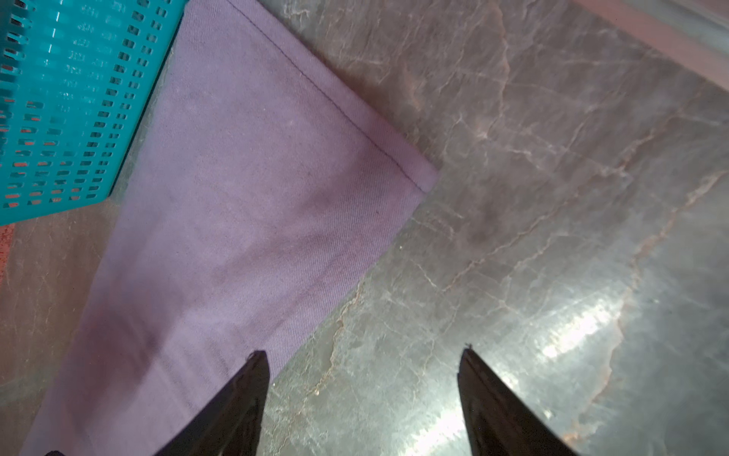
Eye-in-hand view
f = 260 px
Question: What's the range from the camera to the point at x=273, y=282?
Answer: Around 20 centimeters.

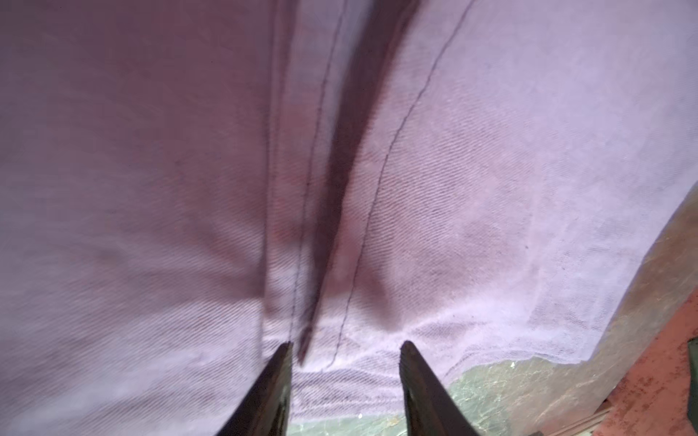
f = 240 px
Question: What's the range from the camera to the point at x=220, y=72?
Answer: Around 7 centimeters.

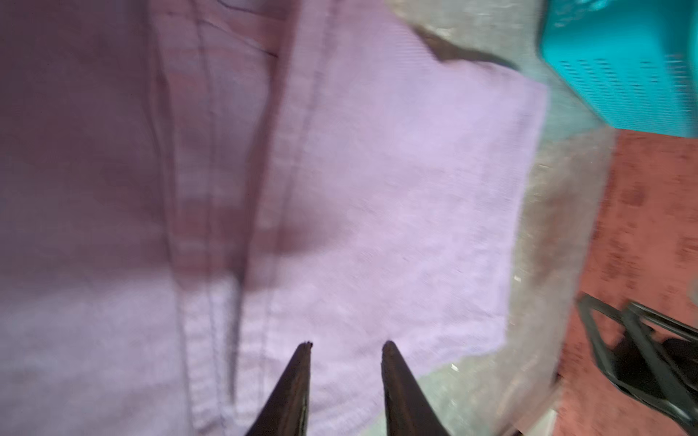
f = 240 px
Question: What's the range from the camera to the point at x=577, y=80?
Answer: Around 26 centimeters.

